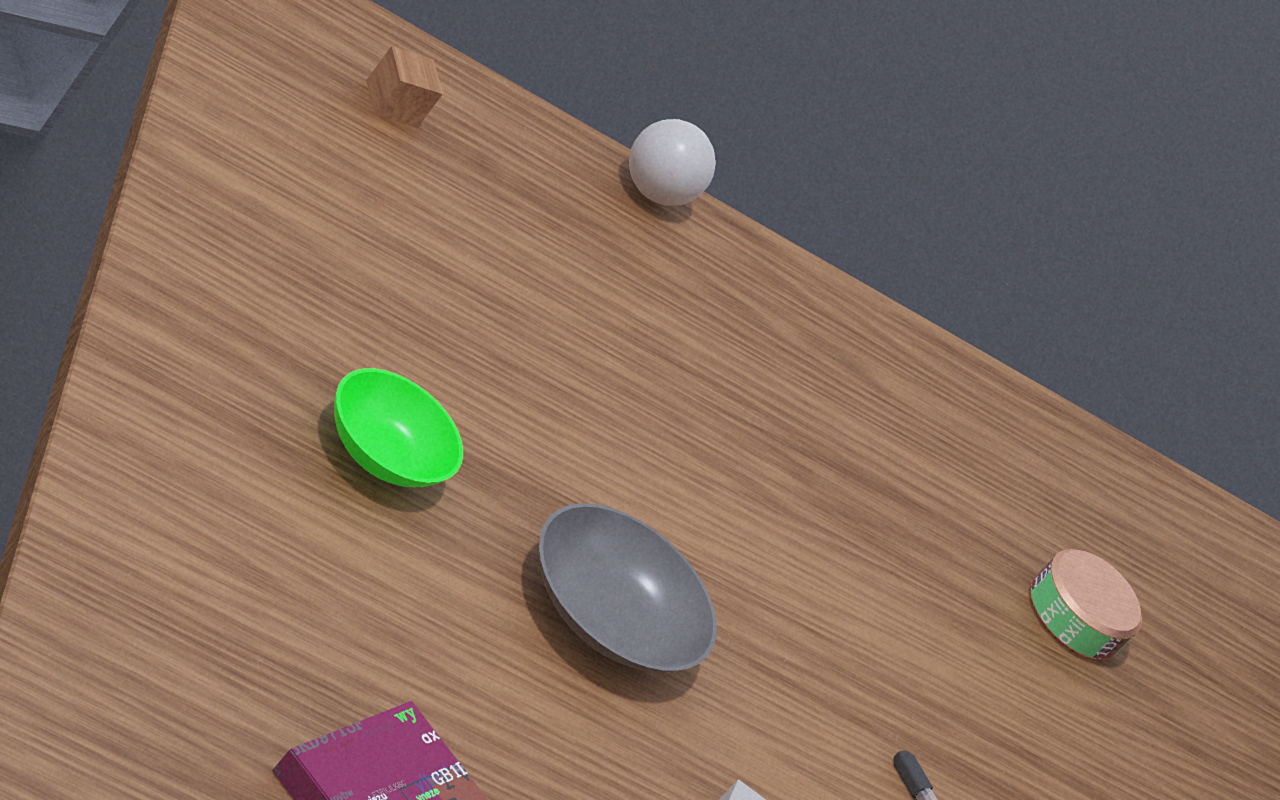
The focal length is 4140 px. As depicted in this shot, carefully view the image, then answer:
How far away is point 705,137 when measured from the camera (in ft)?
10.455

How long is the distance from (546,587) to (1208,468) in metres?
2.412

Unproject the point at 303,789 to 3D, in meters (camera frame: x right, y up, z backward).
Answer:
(-0.205, -0.238, -2.528)

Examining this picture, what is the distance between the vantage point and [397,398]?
2831 millimetres

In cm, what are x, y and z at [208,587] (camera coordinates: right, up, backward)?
(-27.3, -11.9, -261.9)

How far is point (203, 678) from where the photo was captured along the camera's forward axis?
100.79 inches

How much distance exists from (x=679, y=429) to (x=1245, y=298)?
8.225ft

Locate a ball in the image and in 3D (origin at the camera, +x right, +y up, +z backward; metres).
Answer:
(672,162), at (0.025, 0.182, -3.164)

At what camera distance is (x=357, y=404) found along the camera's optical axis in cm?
281.4

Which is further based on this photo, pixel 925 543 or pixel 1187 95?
pixel 1187 95

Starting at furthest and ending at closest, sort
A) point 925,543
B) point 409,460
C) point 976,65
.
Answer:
point 976,65 > point 925,543 > point 409,460

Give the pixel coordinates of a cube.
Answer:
(404, 87)

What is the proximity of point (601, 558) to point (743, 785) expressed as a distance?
8.26 inches

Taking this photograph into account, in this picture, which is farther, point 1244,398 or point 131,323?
point 1244,398

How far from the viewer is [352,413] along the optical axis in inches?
110.59

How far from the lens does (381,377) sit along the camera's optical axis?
111.08 inches

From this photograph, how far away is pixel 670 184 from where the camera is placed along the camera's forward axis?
3.170 m

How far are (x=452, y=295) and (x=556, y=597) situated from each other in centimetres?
30.8

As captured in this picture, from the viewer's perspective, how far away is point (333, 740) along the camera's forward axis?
255.5 centimetres
